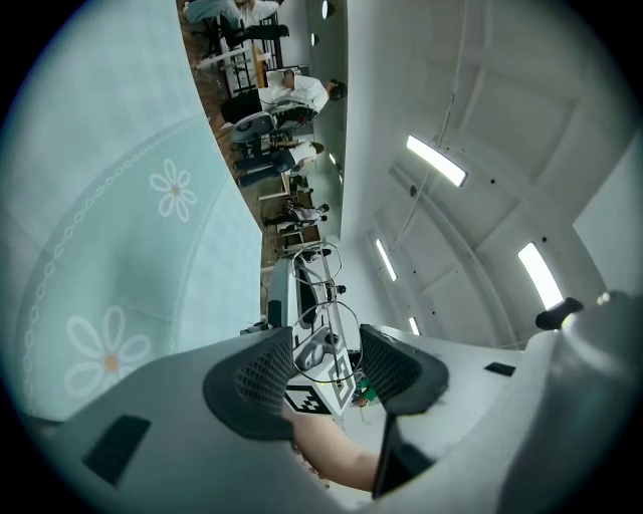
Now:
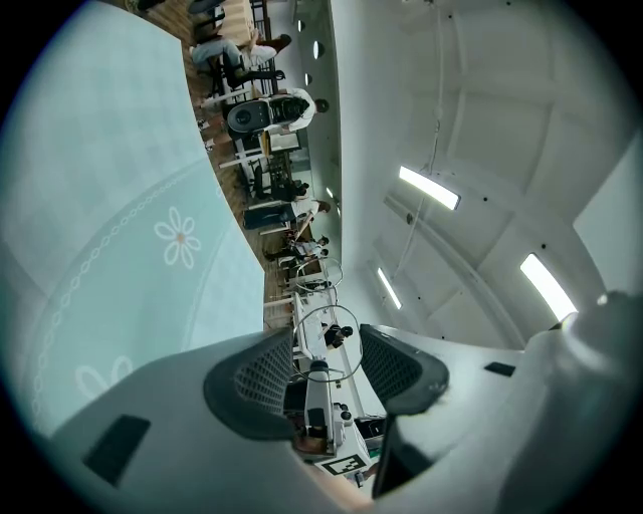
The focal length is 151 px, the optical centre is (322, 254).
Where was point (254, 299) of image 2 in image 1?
[251, 259]
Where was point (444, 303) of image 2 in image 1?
[439, 280]
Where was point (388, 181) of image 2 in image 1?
[395, 150]
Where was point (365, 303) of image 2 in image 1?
[361, 275]
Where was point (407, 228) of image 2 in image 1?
[410, 201]
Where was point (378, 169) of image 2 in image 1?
[385, 137]
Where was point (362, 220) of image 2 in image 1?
[364, 189]
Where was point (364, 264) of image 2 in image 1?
[363, 234]
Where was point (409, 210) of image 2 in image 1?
[413, 182]
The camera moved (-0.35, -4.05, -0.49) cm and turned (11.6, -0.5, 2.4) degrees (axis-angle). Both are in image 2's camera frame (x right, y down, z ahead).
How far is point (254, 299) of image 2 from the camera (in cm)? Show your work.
Match in image 1: (251, 259)
Lens distortion: small
Without the rotation = (251, 259) rotated by (-11.6, 0.5, -2.4) degrees = (251, 293)
Disparity in y = 293 − 299 = -6 px, too small to triangulate
Depth by eye ≈ 64.0 cm
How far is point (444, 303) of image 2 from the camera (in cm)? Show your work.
Match in image 1: (439, 280)
Lens distortion: too large to triangulate
Depth by eye ≈ 249.2 cm
